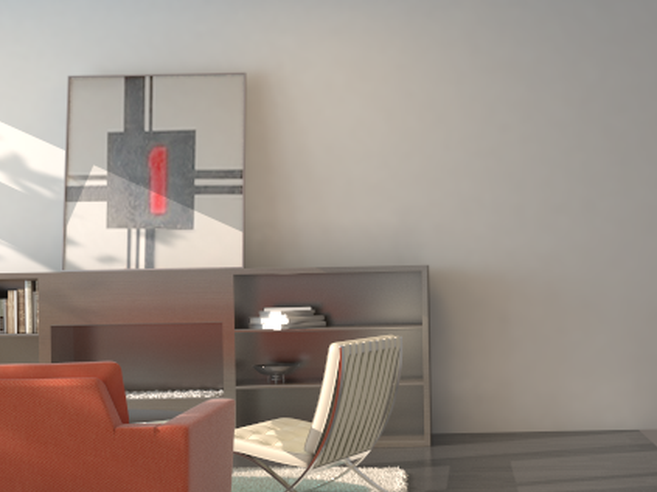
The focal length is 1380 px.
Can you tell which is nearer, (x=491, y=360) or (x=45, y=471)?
(x=45, y=471)

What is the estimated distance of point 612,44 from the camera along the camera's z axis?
9377mm

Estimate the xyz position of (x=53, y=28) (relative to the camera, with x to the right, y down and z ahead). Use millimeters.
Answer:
(-1883, -1499, 9738)

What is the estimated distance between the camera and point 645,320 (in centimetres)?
933

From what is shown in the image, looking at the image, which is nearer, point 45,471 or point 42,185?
point 45,471

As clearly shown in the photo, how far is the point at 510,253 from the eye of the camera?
30.9 ft

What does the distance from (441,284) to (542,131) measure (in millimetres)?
1269

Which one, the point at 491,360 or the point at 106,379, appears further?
the point at 491,360

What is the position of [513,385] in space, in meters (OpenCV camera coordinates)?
(1.27, 0.96, 9.40)

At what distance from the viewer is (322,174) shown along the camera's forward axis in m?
9.55

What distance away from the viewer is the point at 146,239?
30.6 ft

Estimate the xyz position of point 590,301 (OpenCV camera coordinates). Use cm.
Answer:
(181, 39, 937)

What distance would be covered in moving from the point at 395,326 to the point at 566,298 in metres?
1.34

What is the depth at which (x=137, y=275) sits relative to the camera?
8.96 metres

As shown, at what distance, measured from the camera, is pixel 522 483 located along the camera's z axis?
720 centimetres

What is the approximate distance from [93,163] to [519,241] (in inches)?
115

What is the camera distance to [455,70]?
948cm

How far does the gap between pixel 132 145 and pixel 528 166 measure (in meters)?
2.69

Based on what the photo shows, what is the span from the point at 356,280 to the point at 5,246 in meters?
2.44

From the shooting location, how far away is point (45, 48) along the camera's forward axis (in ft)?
32.0

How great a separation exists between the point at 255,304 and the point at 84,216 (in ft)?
4.18
